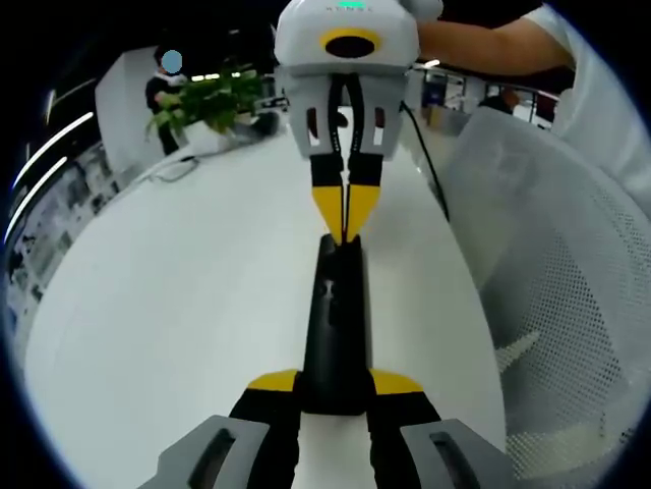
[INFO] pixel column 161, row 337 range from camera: 0.138 m
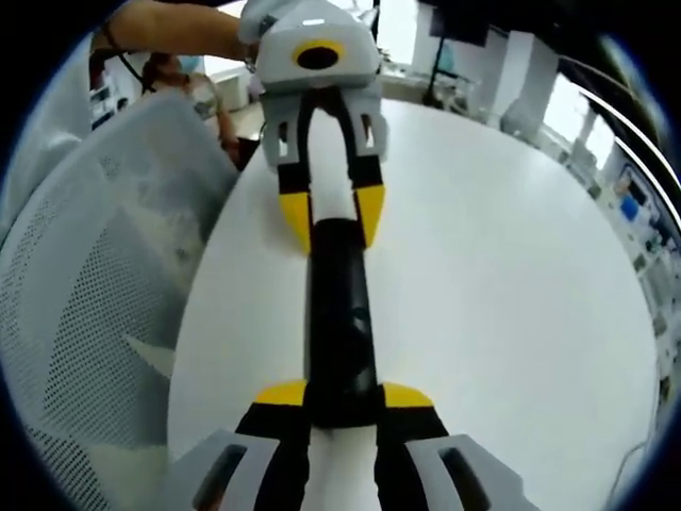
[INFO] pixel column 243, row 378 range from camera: 0.120 m
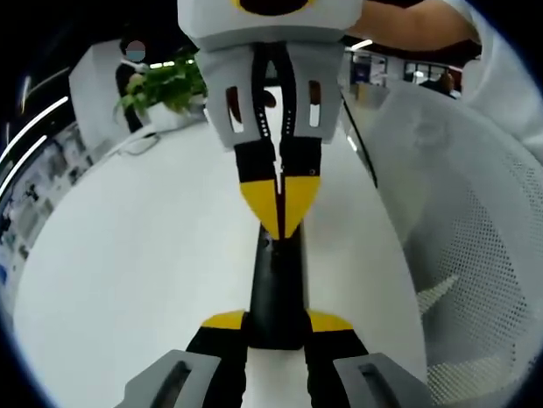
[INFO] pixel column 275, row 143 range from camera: 0.349 m
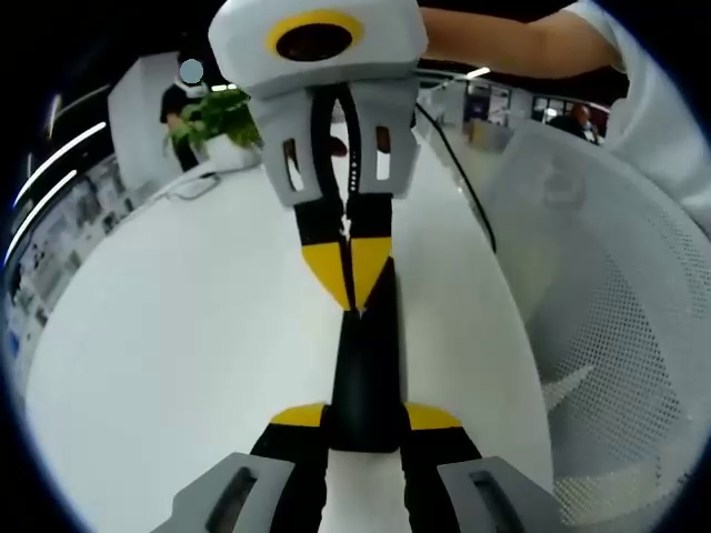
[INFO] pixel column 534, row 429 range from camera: 0.101 m
